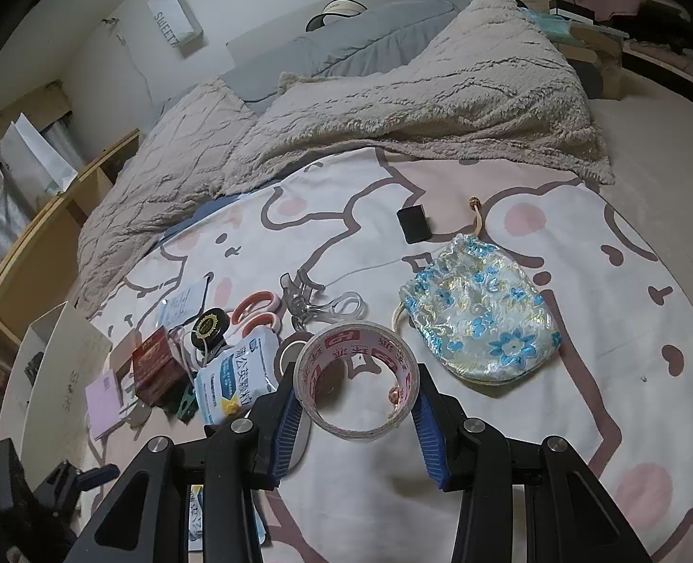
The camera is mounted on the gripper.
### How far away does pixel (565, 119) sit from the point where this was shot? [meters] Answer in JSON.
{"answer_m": 0.231}

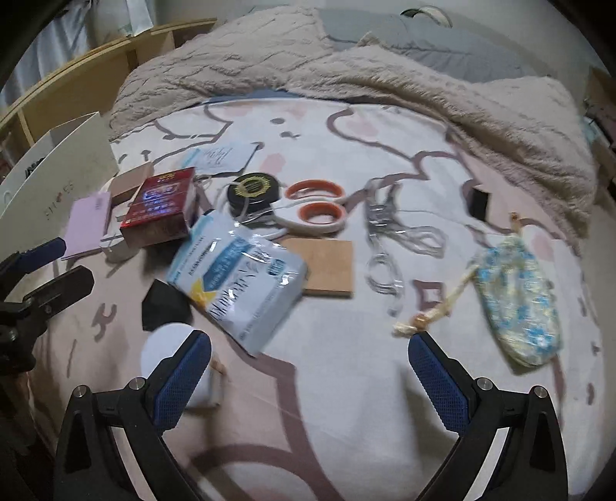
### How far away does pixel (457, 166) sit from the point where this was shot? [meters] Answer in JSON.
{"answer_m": 0.246}

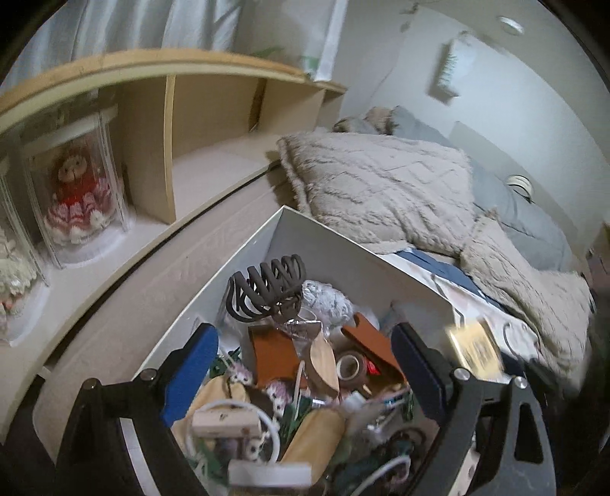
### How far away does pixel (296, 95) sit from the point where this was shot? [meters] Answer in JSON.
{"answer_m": 0.732}

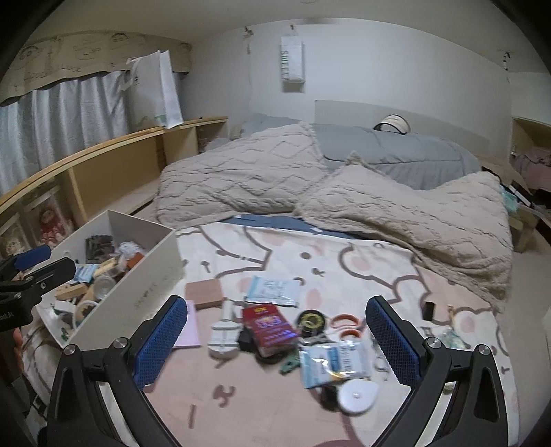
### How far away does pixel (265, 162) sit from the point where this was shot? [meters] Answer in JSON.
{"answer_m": 0.730}

